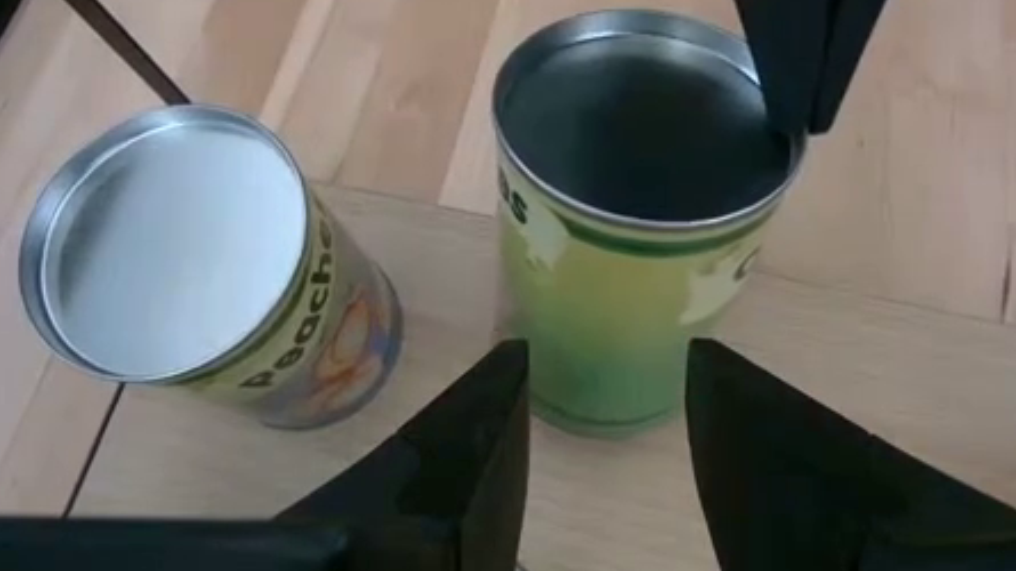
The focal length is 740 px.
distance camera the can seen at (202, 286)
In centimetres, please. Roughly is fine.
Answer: Estimated at 17 cm.
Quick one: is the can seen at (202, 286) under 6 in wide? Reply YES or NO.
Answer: YES
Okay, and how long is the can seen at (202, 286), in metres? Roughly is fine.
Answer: 0.11 m or so.
